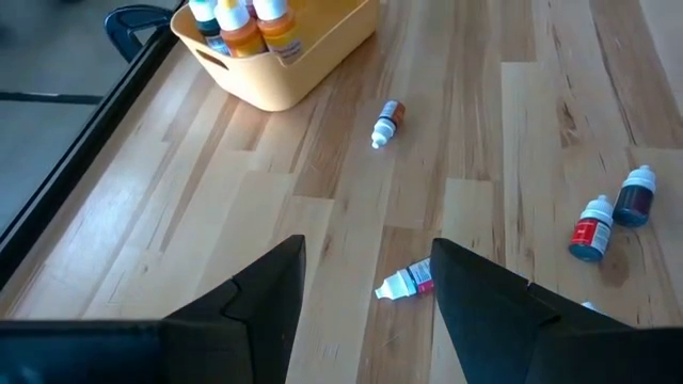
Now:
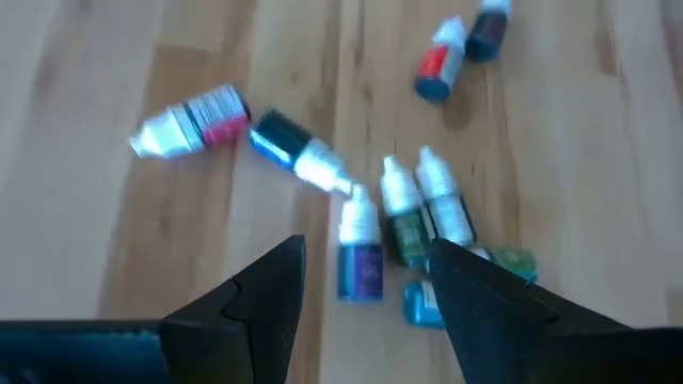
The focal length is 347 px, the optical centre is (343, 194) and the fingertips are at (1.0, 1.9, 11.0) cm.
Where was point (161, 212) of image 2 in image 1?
[389, 338]
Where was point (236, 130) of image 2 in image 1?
[436, 285]
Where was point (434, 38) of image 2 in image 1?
[583, 214]
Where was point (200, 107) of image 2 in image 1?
[415, 268]
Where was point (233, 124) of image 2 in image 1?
[436, 281]
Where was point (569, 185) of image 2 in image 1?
out of view
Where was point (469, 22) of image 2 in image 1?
[613, 198]
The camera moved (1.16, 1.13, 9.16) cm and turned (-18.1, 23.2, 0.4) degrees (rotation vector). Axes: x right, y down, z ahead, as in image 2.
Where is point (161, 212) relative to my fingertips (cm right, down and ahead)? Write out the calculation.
Same point in image 1: (389, 338)
Lens distortion: small
Corrected for the turn = (389, 338) rotated by (18.1, -23.2, -0.4) degrees = (247, 222)
Parallax in x = 247 - 161 = 86 px
Pixels from centre = 247 - 343 = -96 px
Depth = (focal length · move right - pixels from centre · move ahead) / parallax = (347 · 1.16 - (-96) · 9.16) / 86 = (402.52 - (-879.36)) / 86 = 1281.88 / 86 = 14.9 cm
Right of the camera = (x - centre x) · depth / focal length = (161 - 343) · 14.9 / 347 = -7.8 cm
Down from the camera = (y - centre y) · depth / focal length = (212 - 194) · 14.9 / 347 = 0.8 cm
From the fingertips = (right, down, depth) - fingertips = (-7.8, 0.8, 14.9) - (1.0, 1.9, 11.0) = (-8.8, -1.1, 3.9) cm
Between the fingers? no
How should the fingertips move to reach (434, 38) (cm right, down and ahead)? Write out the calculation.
Same point in image 1: (583, 214)
Lens distortion: small
Corrected for the turn = (583, 214) rotated by (18.1, -23.2, -0.4) degrees = (416, 106)
Parallax in y = 106 - 38 = 68 px
Pixels from centre = 106 - 194 = -88 px
Depth = (focal length · move down - pixels from centre · move ahead) / parallax = (347 · 1.13 - (-88) · 9.16) / 68 = (392.11 - (-806.08)) / 68 = 1198.19 / 68 = 17.6 cm
Right of the camera = (x - centre x) · depth / focal length = (434 - 343) · 17.6 / 347 = 4.6 cm
Down from the camera = (y - centre y) · depth / focal length = (38 - 194) · 17.6 / 347 = -7.9 cm
From the fingertips = (right, down, depth) - fingertips = (4.6, -7.9, 17.6) - (1.0, 1.9, 11.0) = (3.6, -9.8, 6.6) cm
Between the fingers? no
